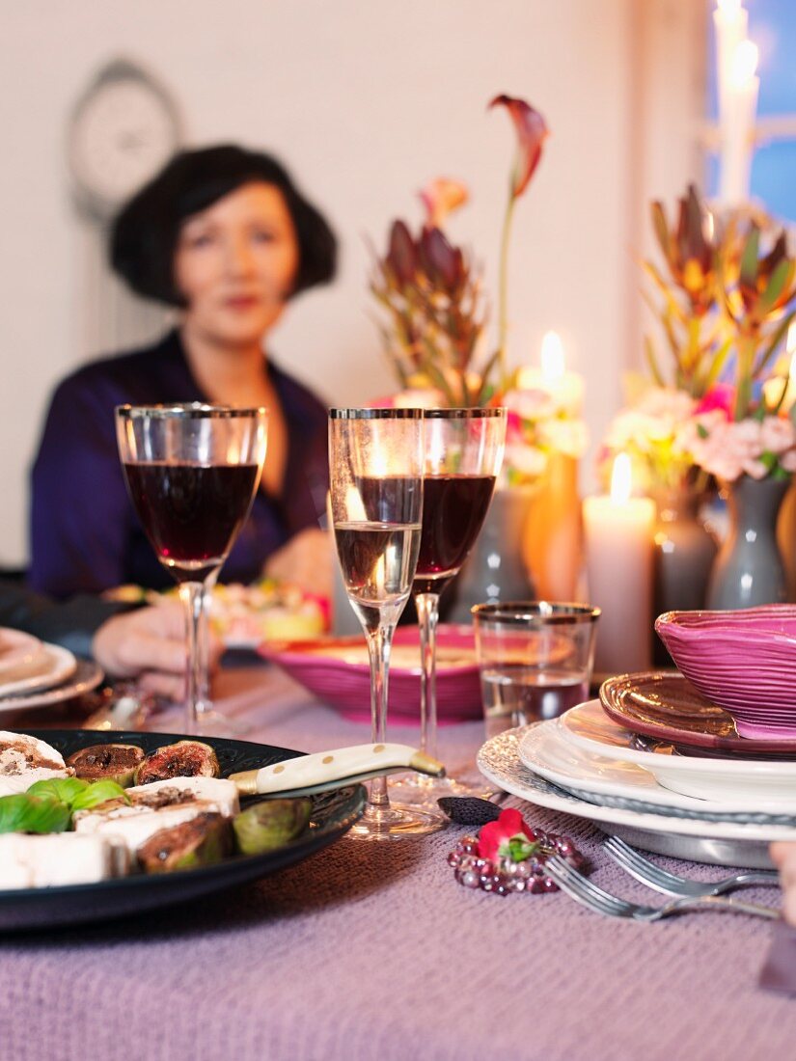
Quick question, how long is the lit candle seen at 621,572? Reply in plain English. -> My estimate is 0.16 m.
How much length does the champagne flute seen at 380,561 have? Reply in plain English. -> I'd say 0.22 m.
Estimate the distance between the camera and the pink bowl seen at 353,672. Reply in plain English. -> Depth: 1.35 m.
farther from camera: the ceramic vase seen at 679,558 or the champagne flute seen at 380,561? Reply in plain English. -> The ceramic vase lies farther out.
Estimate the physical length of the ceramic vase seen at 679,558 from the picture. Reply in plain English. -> Estimated 0.14 m.
